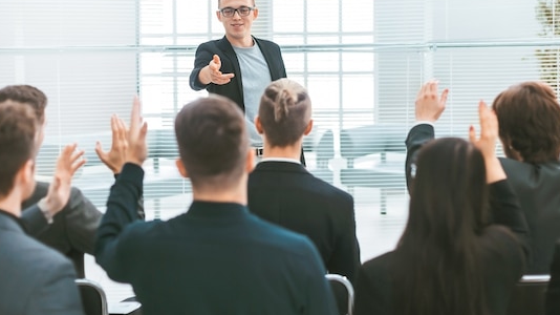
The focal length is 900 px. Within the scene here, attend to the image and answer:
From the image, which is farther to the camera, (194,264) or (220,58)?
(220,58)

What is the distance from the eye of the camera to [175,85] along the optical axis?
18.2 feet

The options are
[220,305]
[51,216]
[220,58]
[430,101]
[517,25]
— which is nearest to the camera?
[220,305]

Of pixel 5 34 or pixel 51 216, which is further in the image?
pixel 5 34

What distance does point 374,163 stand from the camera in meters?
5.65

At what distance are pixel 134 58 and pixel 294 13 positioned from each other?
1023 millimetres

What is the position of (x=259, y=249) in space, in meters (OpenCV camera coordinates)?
(-0.05, 0.21, 2.06)

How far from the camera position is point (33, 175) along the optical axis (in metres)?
2.18

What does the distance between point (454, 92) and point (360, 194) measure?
0.87 meters

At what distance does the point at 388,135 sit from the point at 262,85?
1.24 metres

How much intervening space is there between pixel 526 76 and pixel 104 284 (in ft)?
9.64

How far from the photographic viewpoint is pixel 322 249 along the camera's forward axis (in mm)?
2904

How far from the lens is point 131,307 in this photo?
3.29m

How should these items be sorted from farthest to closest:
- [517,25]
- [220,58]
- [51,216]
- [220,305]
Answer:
[517,25] > [220,58] > [51,216] > [220,305]

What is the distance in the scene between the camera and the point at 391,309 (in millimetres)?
2185

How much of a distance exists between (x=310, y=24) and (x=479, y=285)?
11.7 feet

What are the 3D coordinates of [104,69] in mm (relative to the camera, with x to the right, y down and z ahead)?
(-1081, -539, 5529)

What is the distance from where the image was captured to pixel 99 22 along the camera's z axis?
5500 millimetres

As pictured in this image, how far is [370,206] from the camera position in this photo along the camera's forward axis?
566 centimetres

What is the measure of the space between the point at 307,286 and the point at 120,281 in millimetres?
496

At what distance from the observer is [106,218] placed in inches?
95.1

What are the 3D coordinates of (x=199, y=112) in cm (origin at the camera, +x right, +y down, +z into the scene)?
(-20, -11, 220)

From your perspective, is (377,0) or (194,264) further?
(377,0)
